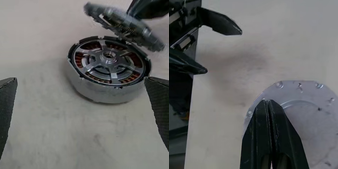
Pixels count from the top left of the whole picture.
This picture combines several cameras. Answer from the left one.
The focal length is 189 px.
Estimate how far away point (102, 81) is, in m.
0.17
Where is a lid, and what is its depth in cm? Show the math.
Location: (123, 26)
Endpoints: (85, 4), (164, 48)
Apparent size = sqrt((164 - 85)**2 + (48 - 4)**2) = 90 px
True size ~ 8.2 cm
Distance from the camera = focal length * true size / apparent size = 189 * 8.2 / 90 = 17.2 cm
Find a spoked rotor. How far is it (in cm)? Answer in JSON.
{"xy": [111, 56], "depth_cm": 19.0}
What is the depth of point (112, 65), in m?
0.18
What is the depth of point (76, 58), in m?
0.19
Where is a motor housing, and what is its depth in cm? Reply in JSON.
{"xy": [101, 93], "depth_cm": 16.5}
